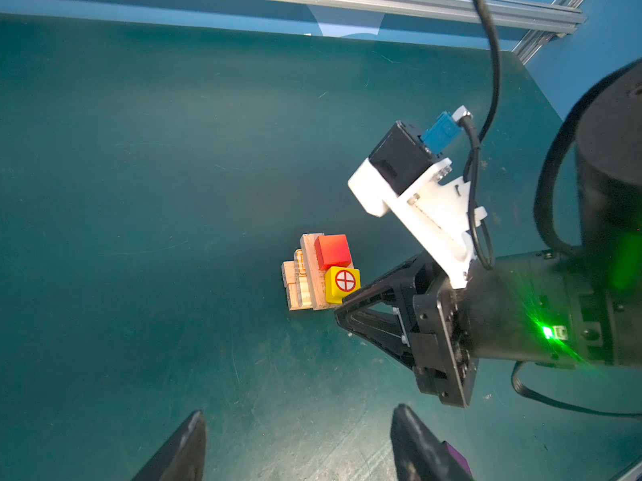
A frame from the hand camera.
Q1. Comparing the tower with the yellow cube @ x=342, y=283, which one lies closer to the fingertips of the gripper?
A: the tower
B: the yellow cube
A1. B

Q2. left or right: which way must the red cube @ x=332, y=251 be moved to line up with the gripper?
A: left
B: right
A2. A

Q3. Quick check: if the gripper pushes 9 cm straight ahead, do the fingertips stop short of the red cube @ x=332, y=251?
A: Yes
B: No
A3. A

